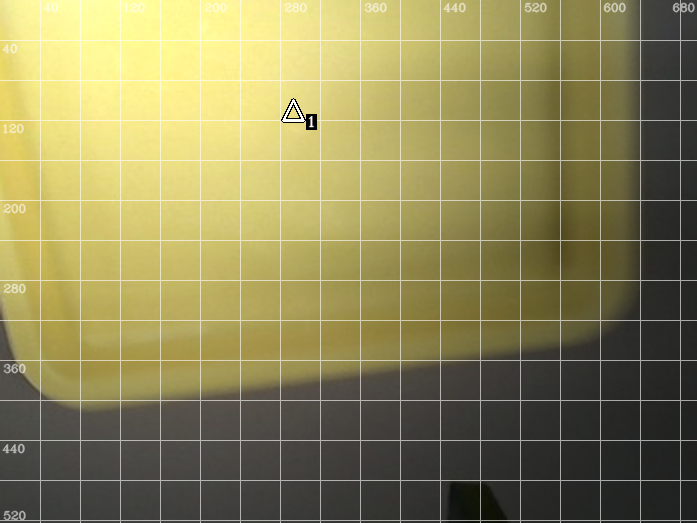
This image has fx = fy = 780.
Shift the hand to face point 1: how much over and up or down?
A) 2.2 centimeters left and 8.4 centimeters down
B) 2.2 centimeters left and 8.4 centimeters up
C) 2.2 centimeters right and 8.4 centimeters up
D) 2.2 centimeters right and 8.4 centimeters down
C) 2.2 centimeters right and 8.4 centimeters up

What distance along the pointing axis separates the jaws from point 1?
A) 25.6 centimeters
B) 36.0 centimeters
A) 25.6 centimeters

